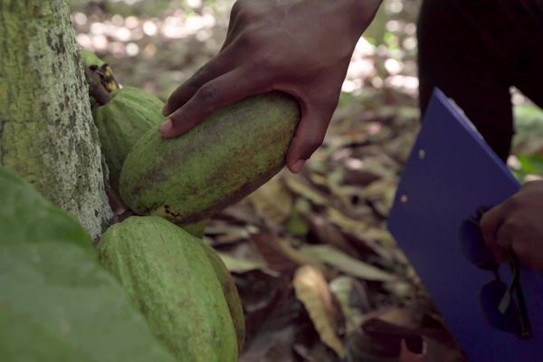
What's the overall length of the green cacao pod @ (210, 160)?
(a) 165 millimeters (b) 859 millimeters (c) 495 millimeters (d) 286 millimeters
a
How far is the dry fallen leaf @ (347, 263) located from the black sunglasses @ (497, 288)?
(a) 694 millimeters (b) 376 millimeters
b
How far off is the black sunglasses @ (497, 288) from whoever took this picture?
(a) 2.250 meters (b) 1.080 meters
b
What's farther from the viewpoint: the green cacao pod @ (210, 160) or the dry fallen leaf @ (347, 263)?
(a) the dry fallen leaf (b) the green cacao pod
a
